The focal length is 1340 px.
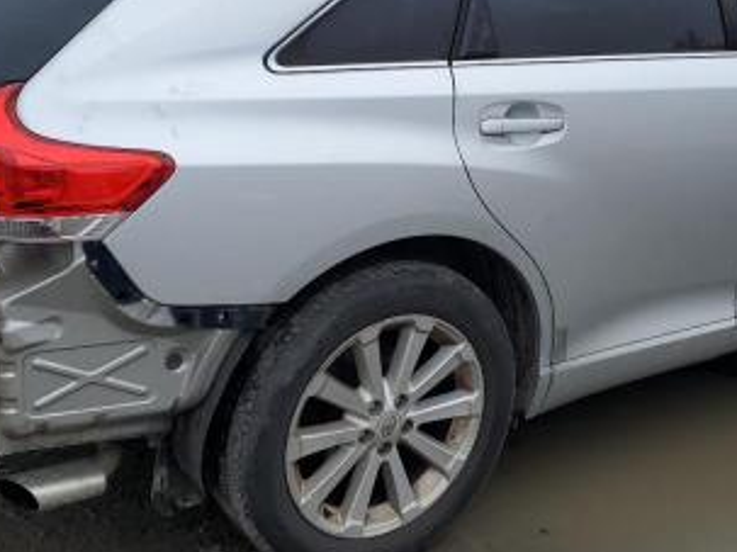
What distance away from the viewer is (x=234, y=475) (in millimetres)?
2897

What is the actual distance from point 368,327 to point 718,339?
123 centimetres

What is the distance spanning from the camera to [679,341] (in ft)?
11.7

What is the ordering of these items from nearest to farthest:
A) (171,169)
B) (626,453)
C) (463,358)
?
(171,169) → (463,358) → (626,453)

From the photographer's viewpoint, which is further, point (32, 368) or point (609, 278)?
point (609, 278)

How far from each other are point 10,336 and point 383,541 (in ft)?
3.39

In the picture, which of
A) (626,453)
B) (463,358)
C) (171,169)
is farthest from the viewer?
(626,453)

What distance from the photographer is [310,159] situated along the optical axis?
109 inches

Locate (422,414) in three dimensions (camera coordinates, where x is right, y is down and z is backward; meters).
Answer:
(0.13, 0.32, -3.11)

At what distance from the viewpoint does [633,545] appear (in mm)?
3368

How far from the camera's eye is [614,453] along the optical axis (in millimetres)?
3850

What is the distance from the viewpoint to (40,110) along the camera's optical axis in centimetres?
261

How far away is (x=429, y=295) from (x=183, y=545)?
90 centimetres

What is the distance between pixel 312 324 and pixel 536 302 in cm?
64

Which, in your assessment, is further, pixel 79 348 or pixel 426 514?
pixel 426 514

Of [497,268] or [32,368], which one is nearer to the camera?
[32,368]

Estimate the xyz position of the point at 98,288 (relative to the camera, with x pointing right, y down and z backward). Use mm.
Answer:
(-517, 21, -2624)

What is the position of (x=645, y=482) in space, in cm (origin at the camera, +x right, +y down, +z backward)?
(77, 57, -368)

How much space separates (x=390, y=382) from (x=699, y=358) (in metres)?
1.08

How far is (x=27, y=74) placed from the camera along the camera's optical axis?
2699mm

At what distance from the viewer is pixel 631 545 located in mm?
3366

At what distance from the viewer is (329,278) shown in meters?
2.89

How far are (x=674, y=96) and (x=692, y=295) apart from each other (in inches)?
22.8
